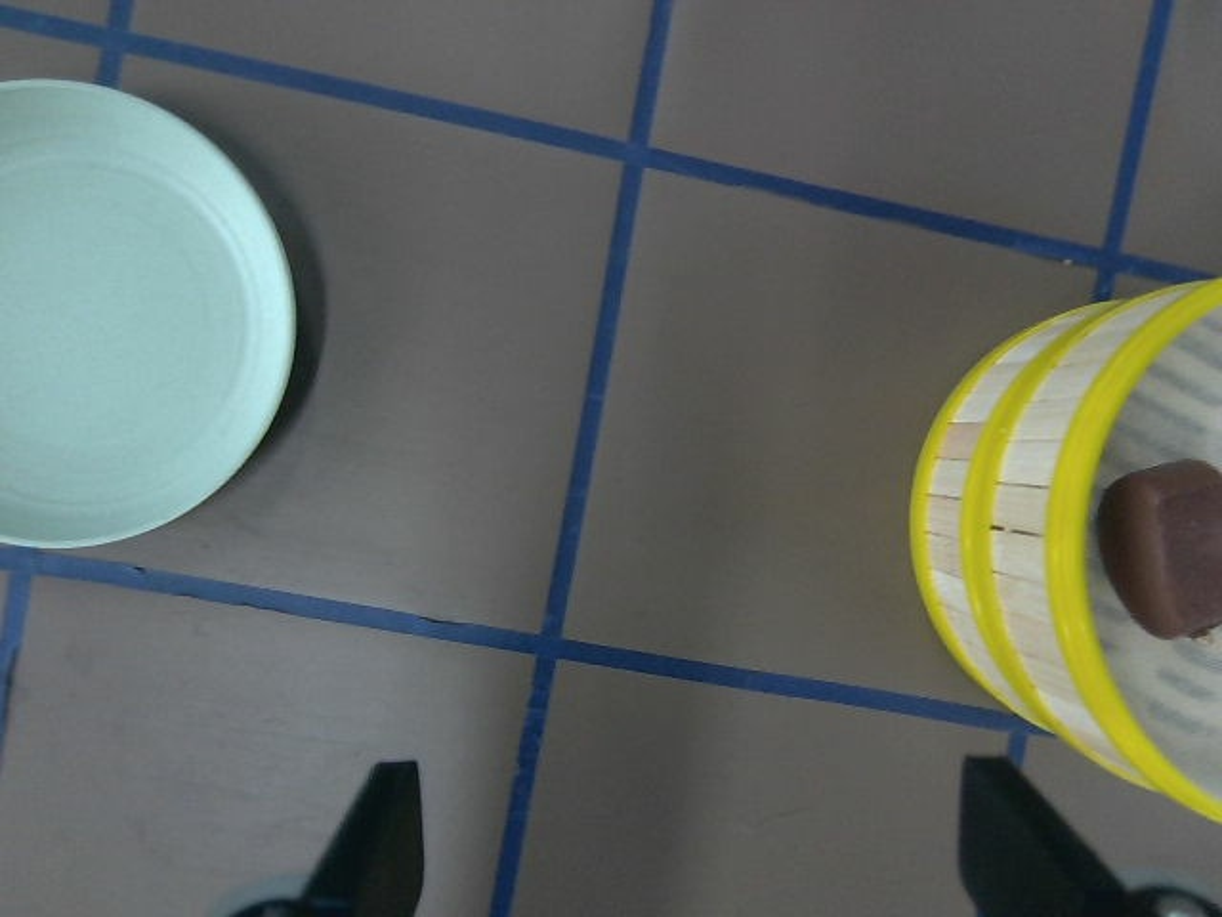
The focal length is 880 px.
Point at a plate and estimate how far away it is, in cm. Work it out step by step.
Pixel: (146, 287)
Edges: (147, 102), (147, 530)
Apparent size = 530 - 102 = 428 px
True size ≈ 18.5 cm
Distance = focal length × true size / apparent size = 880 × 18.5 / 428 = 38.0 cm
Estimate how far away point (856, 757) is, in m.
0.440
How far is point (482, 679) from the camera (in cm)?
42.2
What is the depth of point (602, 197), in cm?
42.2
